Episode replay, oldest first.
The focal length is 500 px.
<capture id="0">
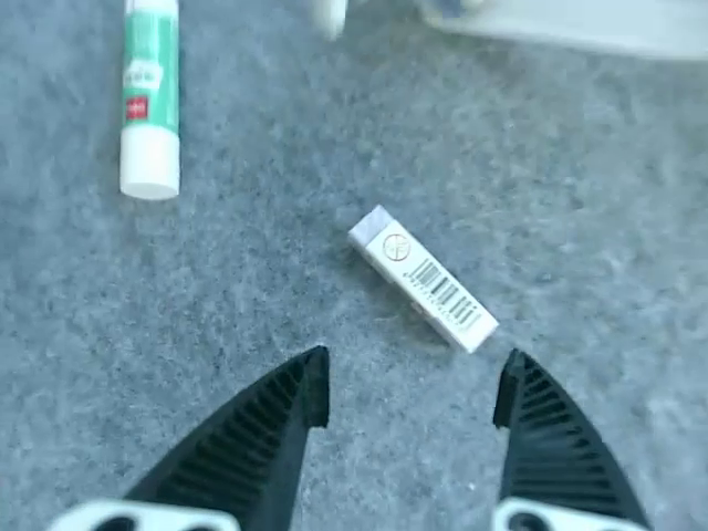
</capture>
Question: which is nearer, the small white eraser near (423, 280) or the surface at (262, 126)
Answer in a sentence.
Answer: The small white eraser near (423, 280) is nearer.

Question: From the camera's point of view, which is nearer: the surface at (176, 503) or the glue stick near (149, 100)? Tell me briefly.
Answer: Closer: the surface at (176, 503)

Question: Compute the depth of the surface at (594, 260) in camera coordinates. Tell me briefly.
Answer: Depth: 195 mm.

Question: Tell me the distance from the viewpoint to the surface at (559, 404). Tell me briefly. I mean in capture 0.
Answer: Approximately 105 mm.

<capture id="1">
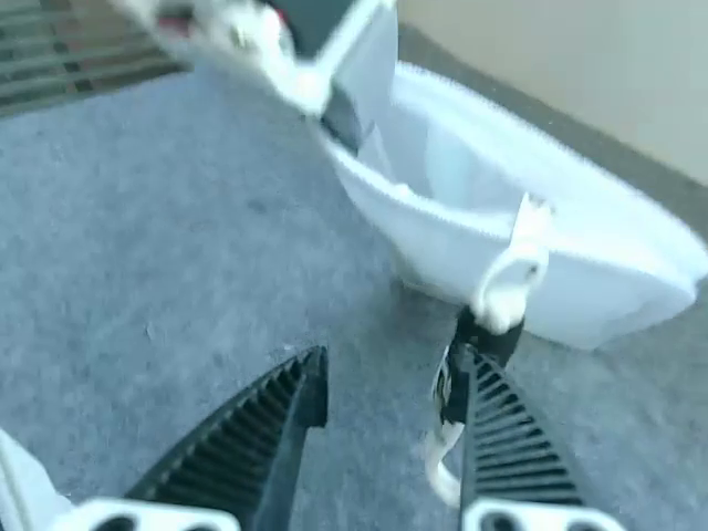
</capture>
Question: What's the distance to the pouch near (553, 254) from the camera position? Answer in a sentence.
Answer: It's about 124 mm away.

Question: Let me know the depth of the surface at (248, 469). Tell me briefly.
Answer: Maybe 86 mm.

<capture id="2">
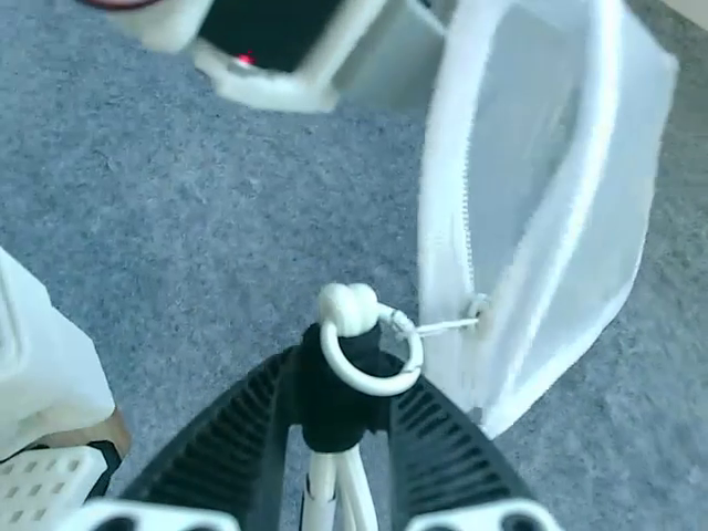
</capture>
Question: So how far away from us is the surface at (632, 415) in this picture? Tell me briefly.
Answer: Somewhere near 247 mm.

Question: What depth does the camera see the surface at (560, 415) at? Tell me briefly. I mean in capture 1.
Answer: Looks like 274 mm.

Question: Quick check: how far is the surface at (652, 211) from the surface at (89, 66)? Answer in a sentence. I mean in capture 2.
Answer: My estimate is 384 mm.

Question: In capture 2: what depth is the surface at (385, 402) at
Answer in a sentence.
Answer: That's 104 mm.

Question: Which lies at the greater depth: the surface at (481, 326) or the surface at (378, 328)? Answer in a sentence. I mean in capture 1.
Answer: The surface at (378, 328) is further away.

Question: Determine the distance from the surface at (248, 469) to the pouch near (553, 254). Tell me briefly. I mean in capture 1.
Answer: Approximately 85 mm.

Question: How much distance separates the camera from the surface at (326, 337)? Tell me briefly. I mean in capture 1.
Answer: Around 309 mm.

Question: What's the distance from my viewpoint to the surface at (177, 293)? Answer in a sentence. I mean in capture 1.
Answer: The camera is 334 mm from the surface at (177, 293).

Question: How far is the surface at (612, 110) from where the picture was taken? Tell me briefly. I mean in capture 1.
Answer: Approximately 471 mm.

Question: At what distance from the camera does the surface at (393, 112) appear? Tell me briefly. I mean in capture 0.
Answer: Roughly 203 mm.

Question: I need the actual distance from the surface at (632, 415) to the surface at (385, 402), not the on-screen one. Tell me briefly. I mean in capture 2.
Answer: ~196 mm

